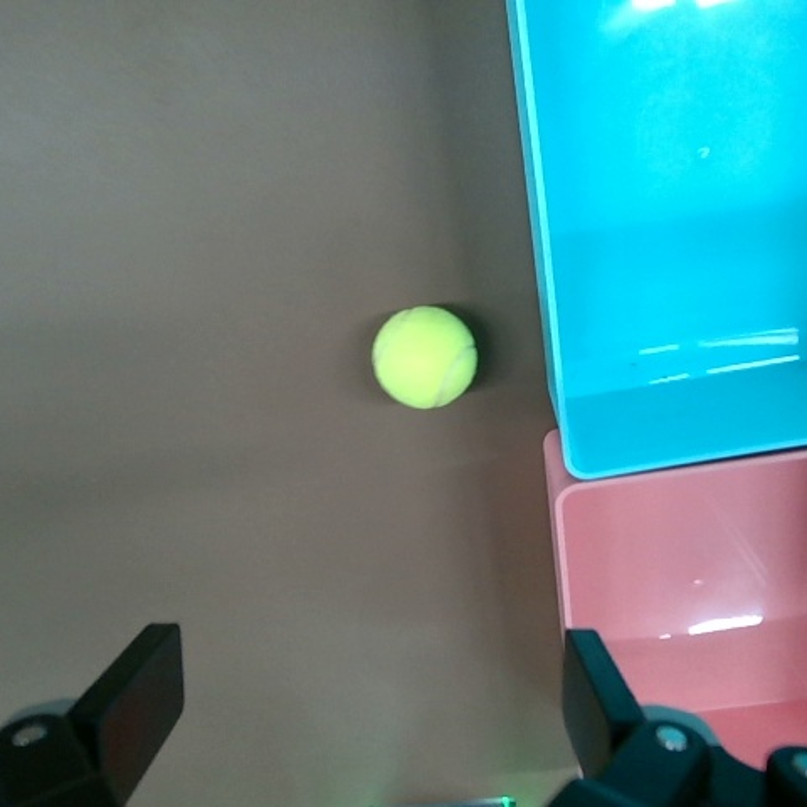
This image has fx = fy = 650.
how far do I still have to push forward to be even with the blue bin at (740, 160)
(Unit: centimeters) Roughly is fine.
27 centimeters
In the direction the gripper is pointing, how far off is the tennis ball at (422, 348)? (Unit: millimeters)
259 millimeters
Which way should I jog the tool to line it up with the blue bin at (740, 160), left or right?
right
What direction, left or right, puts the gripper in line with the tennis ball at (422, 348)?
right
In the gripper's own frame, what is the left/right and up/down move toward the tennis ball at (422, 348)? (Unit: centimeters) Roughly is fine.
right: 1 centimeter, then up: 7 centimeters
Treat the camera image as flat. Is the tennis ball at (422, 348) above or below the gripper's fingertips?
above
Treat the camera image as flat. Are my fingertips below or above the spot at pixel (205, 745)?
above
